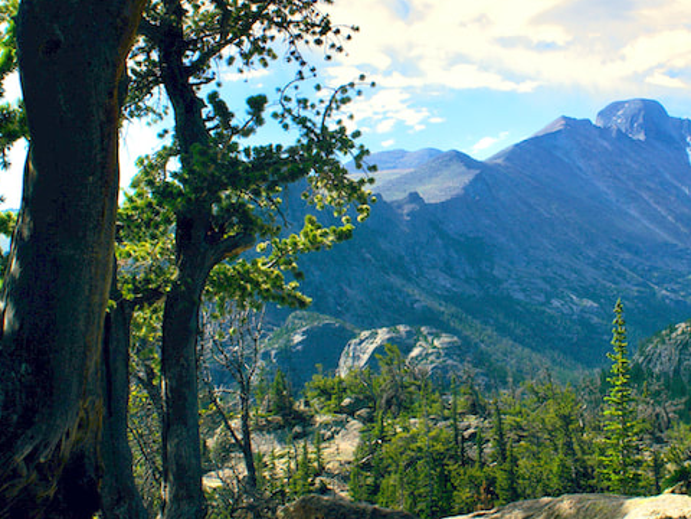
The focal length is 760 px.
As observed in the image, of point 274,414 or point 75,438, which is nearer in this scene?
point 75,438

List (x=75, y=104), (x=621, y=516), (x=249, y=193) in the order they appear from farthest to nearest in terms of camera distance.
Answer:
(x=249, y=193)
(x=621, y=516)
(x=75, y=104)

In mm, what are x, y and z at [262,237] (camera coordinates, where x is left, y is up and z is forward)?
(1397, 454, 13627)

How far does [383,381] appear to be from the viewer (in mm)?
79806

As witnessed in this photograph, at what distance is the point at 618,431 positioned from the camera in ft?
110

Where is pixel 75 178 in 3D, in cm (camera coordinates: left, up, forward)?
(179, 58, 532)

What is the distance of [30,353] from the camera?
5358mm

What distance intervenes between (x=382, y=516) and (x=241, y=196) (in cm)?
751

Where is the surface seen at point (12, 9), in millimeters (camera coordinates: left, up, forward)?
(5699, 4382, 13453)

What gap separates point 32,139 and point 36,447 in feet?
6.65

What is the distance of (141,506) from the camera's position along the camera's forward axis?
529 inches

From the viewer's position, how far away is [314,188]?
549 inches

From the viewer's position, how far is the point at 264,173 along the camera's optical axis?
1253 cm

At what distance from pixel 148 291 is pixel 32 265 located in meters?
8.82

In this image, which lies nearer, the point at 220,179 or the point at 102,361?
the point at 102,361

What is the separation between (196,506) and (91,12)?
10195mm

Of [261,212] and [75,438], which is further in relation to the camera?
[261,212]

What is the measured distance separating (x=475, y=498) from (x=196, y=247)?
3106cm

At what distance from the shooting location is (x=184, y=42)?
1428cm

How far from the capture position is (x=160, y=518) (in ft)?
46.3

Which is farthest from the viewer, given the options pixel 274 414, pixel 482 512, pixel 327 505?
pixel 274 414

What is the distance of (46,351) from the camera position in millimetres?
5347

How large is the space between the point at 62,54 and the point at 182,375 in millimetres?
9088
